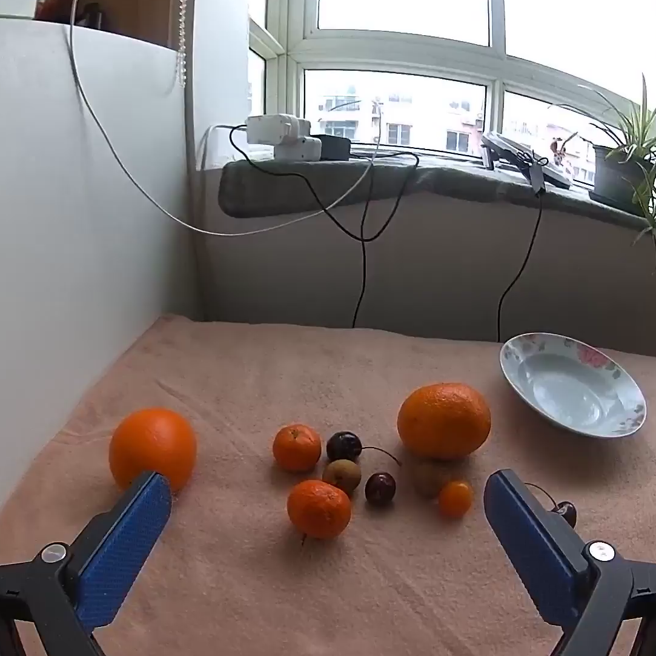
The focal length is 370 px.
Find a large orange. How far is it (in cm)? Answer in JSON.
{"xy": [155, 439], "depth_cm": 23.5}
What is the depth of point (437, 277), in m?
0.548
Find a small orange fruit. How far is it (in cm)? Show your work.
Position in the image: (320, 510)
Edges: (288, 496), (348, 523)
Size in the image = sqrt((348 - 288)^2 + (523 - 496)^2) = 66 px
Real size: about 4.1 cm
Depth = focal length * real size / size in the image = 370 * 4.1 / 66 = 23.0 cm
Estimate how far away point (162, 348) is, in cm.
41.7
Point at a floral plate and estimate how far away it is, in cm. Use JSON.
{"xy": [566, 379], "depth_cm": 36.8}
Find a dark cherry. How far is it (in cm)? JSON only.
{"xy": [343, 444], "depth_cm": 28.3}
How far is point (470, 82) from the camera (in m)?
0.937
